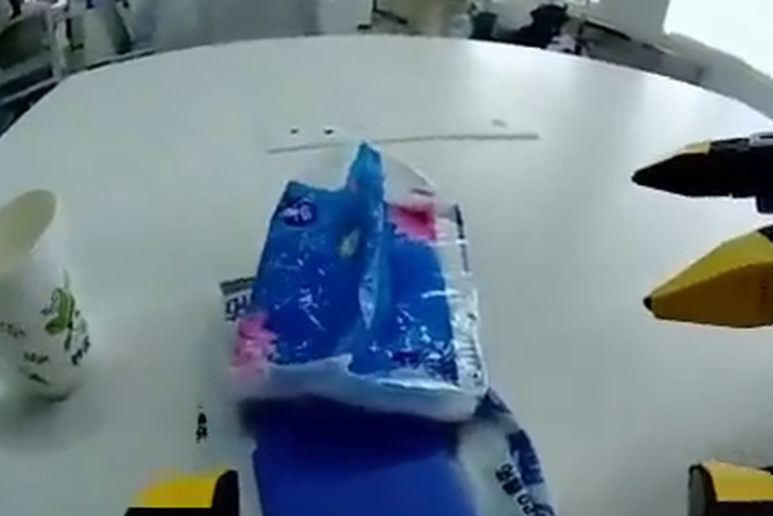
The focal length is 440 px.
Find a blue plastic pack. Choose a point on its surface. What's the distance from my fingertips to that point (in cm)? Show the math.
Where the fingertips would meet: pixel (442, 457), depth ~ 12.4 cm
Blue plastic pack: pixel (359, 316), depth ~ 15.5 cm
Forward = object depth - fingertip depth = 15.5 - 12.4 = 3.1 cm
Right of the fingertips ~ -3.1 cm
Down from the fingertips ~ -4.0 cm
Total distance = sqrt(forward**2 + right**2 + down**2) = sqrt(3.1**2 + (-3.1)**2 + (-4.0)**2) = 5.9 cm
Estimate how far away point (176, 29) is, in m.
0.79
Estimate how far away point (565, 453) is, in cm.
18.2
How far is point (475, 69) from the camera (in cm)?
67.8
